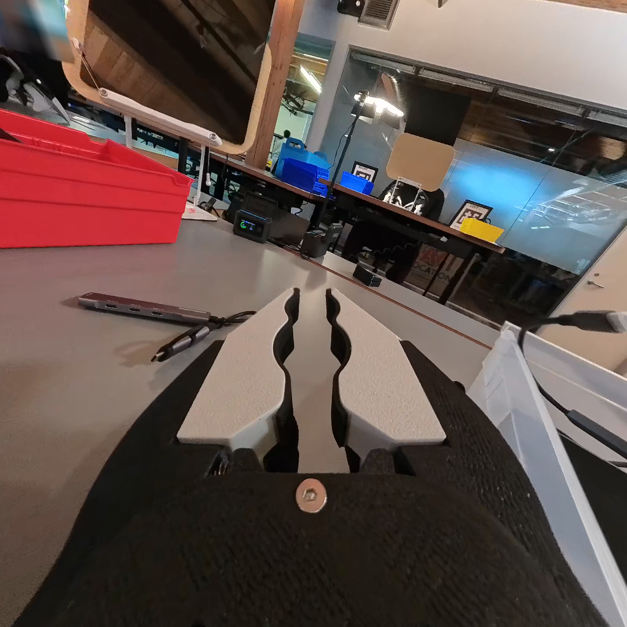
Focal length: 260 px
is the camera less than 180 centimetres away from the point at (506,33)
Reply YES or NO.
NO

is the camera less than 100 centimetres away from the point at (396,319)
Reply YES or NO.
YES

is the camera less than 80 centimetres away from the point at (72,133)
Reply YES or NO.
YES

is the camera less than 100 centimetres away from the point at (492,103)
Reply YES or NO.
NO

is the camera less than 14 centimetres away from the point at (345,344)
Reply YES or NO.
YES

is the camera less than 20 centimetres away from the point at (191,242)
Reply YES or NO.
NO

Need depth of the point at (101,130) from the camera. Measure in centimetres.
81.7

